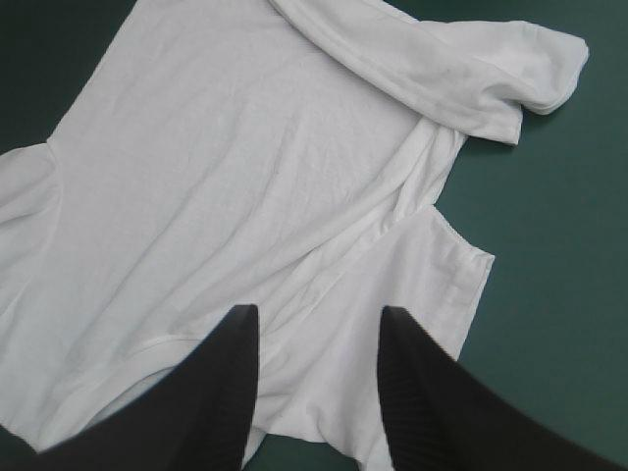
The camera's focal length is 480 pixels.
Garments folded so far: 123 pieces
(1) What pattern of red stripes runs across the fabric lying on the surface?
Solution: The fabric has no red stripes; it is plain white.
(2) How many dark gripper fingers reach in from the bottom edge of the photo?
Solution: Two fingers
(3) What's the depth to the spot at (508, 425)? Report lengths in metres. Reply in plain English.
Solution: 0.071 meters, roughly.
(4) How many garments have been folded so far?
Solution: So far, 123 pieces have been folded.
(5) What's the z-distance of the spot at (148, 223) from the camera? Report lengths in metres. Reply in plain English.
Solution: That's 0.403 meters.
(6) What's the camera depth reading for the T-shirt @ (226, 178)? Report lengths in metres. Reply in plain English.
Solution: 0.411 meters or so.
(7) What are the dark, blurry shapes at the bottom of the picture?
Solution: The gripper's fingers
